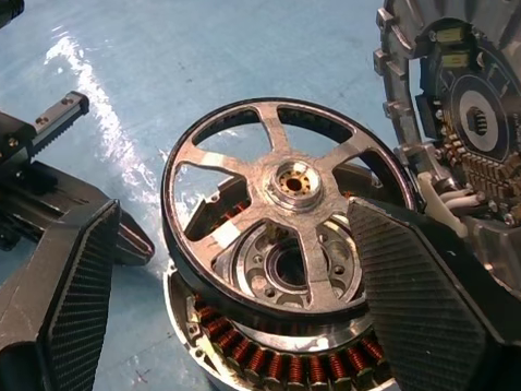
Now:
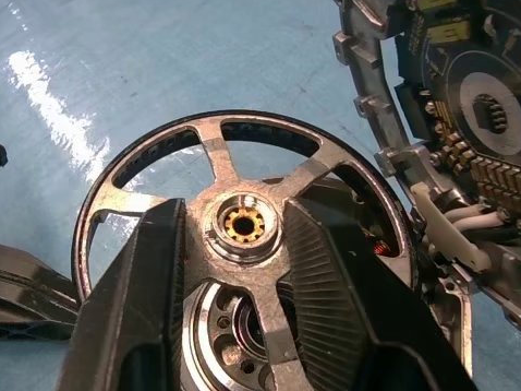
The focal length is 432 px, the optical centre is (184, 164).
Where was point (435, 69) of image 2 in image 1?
[445, 85]
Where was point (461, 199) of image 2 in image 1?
[453, 185]
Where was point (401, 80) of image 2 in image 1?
[421, 91]
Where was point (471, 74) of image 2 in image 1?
[467, 91]
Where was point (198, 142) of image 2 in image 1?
[258, 120]
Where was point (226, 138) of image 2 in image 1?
[279, 119]
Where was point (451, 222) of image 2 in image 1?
[443, 202]
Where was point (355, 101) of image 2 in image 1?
[384, 104]
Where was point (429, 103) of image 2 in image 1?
[439, 110]
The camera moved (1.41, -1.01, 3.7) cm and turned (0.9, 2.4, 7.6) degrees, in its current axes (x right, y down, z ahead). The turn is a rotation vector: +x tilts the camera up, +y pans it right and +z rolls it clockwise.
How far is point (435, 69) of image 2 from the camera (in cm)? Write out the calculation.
Match in image 1: (445, 85)
Lens distortion: small
Without the rotation = (445, 85) rotated by (-0.9, -2.4, -7.6) degrees = (408, 62)
Disparity in x = 408 - 435 = -27 px
Pixels from centre = 408 - 184 = 224 px
Depth = (focal length * move right - pixels from centre * move ahead) / disparity = (432 * 1.41 - 224 * 3.7) / (-27) = (609.12 - 828.8) / (-27) = -219.68 / (-27) = 8.1 cm
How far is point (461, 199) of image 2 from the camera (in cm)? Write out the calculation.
Match in image 1: (453, 185)
Lens distortion: small
Without the rotation = (453, 185) rotated by (-0.9, -2.4, -7.6) degrees = (429, 157)
Disparity in y = 157 - 199 = -42 px
Pixels from centre = 157 - 164 = -7 px
Depth = (focal length * move down - pixels from centre * move ahead) / disparity = (432 * (-1.01) - (-7) * 3.7) / (-42) = (-436.32 - (-25.9)) / (-42) = -410.42 / (-42) = 9.8 cm
